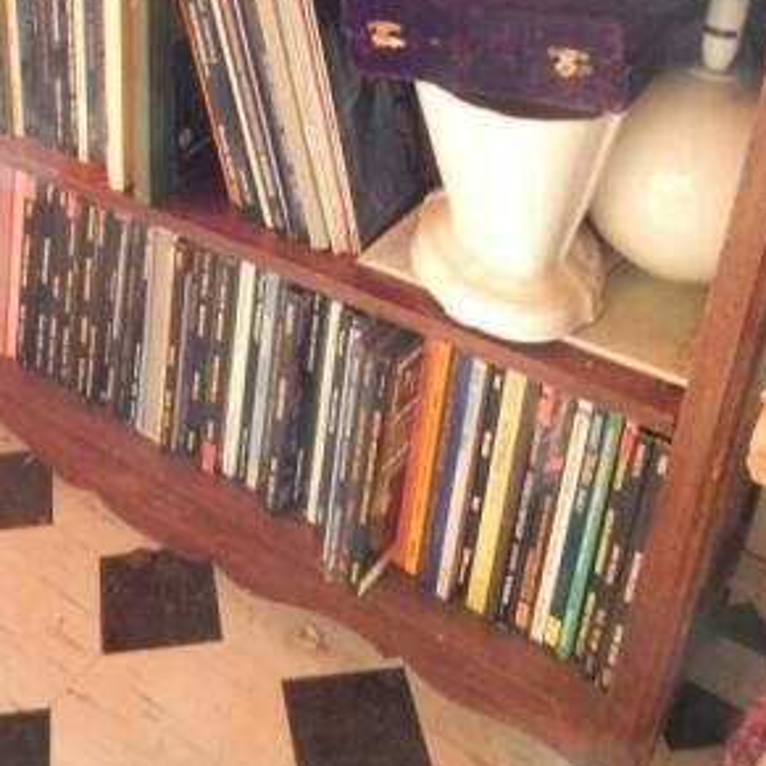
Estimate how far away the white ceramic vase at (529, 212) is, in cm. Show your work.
Edges: (513, 115), (513, 343)
Real span ≈ 18.3 cm
Span in pixels = 343 - 115 = 228 px
Focal length ≈ 1140 px
Distance = focal length * real span / span in pixels = 1140 * 18.3 / 228 = 91.5 cm
